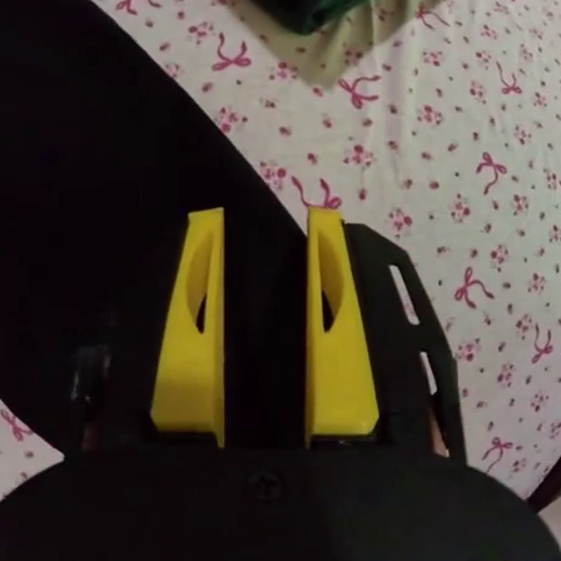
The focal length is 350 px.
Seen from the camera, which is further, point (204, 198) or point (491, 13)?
point (491, 13)

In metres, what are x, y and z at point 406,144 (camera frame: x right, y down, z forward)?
(0.085, -0.087, 0.213)

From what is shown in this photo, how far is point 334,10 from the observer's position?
191 mm

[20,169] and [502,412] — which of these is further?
[502,412]

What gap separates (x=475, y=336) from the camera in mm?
224

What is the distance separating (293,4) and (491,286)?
0.234 m

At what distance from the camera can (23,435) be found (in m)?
0.186

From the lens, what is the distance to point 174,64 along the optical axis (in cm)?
19.0

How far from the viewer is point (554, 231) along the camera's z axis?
0.233m

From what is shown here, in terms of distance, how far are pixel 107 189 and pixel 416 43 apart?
24.1 centimetres

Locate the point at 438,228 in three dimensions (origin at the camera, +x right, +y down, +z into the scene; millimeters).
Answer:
(105, -31, 217)

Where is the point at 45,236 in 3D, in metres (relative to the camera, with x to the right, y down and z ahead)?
(-0.133, -0.021, 0.171)

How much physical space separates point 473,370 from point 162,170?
0.790 ft

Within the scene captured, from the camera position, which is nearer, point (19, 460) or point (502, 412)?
point (19, 460)

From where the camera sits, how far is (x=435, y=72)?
8.44 inches

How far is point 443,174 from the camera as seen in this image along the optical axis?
0.712 ft

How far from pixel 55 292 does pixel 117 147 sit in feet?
0.294

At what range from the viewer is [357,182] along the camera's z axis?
0.685ft

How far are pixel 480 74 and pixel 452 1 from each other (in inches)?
2.91

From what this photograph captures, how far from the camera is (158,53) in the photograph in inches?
7.40

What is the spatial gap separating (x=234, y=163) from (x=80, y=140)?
0.093m
